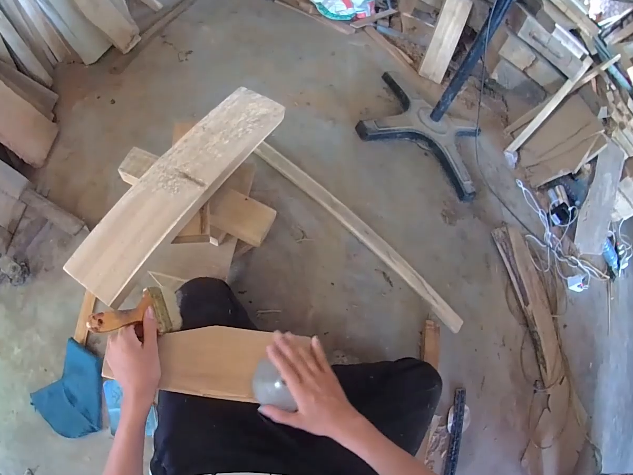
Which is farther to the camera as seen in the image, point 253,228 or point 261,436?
point 253,228

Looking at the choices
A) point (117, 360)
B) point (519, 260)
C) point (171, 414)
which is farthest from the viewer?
point (519, 260)

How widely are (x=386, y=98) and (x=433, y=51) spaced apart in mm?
407

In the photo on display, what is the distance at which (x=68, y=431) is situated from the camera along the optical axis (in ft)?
1.583

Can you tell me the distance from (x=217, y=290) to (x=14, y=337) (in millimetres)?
599

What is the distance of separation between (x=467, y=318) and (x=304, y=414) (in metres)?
0.641

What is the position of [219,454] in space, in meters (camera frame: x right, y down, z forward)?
(-0.133, 0.325, 0.393)

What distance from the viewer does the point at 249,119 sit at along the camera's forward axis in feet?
2.060

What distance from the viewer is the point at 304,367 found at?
17.98 inches

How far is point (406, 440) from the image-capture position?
504mm

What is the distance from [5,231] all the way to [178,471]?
791mm

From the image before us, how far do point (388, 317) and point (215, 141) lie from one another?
0.587 meters

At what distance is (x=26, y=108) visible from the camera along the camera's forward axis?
2.064 ft

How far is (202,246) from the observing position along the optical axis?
64.4 centimetres

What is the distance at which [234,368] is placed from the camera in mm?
448

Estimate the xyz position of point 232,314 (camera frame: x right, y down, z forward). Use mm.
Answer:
(-140, 130, 525)

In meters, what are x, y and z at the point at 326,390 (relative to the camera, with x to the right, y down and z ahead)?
(0.022, 0.222, 0.442)

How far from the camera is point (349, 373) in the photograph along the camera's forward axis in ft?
2.059

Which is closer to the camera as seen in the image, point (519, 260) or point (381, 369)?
point (381, 369)

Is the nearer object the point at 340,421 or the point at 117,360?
the point at 117,360

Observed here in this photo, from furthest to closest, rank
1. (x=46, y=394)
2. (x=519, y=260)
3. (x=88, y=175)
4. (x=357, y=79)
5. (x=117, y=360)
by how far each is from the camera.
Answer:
(x=357, y=79)
(x=519, y=260)
(x=88, y=175)
(x=46, y=394)
(x=117, y=360)

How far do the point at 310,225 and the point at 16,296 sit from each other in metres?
0.833

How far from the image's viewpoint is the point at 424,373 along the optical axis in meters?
0.624
